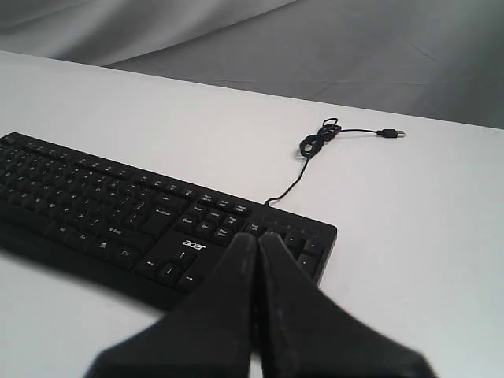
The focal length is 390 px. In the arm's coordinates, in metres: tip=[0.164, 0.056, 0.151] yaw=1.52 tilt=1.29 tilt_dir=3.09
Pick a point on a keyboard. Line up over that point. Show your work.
Keyboard: pixel (142, 216)
Where the gripper would land: below the image
Error right in the image: about -0.104 m
Error up in the image: about 0.206 m
Image right, in the arm's axes = (cos(yaw), sin(yaw)) = (cos(1.52), sin(1.52)) = (0.051, 0.999)
Image up, in the arm's axes = (-sin(yaw), cos(yaw)) = (-0.999, 0.051)
Move = error right * image right + error up * image up = -0.104 * (0.051, 0.999) + 0.206 * (-0.999, 0.051) = (-0.211, -0.093) m
Target = tip + move = (0.164, 0.056) + (-0.211, -0.093) = (-0.047, -0.037) m
Distance to move = sqrt((-0.211)^2 + (-0.093)^2) = 0.231 m
Lined up before moving (within 0.02 m)? 0.231 >= 0.02, so no
